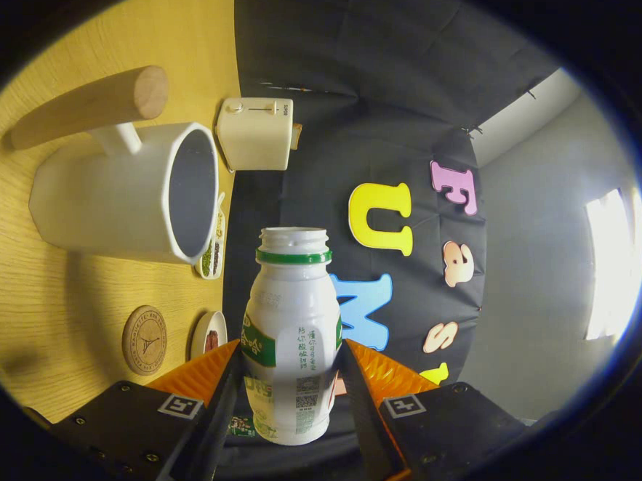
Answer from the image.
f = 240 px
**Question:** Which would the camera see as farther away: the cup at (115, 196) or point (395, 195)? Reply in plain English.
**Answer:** That would be point (395, 195).

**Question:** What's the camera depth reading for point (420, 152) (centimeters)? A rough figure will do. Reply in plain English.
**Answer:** Close to 95 cm.

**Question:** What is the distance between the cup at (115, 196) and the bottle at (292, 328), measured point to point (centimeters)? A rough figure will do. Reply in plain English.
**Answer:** Looks like 11 cm.

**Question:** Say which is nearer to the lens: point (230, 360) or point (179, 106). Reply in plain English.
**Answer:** It's point (230, 360).

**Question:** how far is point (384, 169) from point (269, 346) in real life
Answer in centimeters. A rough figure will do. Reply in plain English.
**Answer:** It's about 94 cm.

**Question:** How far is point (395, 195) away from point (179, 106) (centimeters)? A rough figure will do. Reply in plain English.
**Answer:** About 83 cm.

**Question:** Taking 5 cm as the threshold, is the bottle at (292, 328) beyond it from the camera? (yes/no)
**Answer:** Yes.

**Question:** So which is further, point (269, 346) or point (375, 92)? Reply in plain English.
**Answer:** That would be point (375, 92).

